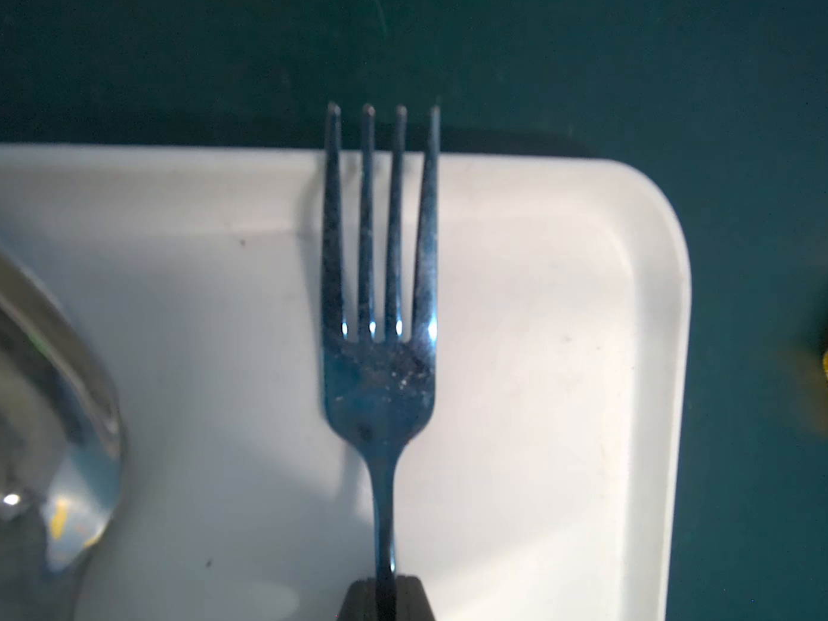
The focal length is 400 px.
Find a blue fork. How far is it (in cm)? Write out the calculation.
Location: (377, 373)
Edge pixels: (324, 393), (433, 395)
Span in pixels = sqrt((433 - 324)**2 + (395 - 393)**2) = 109 px
Actual span ~ 2.3 cm
Depth = focal length * actual span / span in pixels = 400 * 2.3 / 109 = 8.4 cm
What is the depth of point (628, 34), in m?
0.105
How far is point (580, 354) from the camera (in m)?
0.114
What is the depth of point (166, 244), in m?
0.071
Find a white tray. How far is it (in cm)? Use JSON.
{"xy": [170, 243], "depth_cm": 7.1}
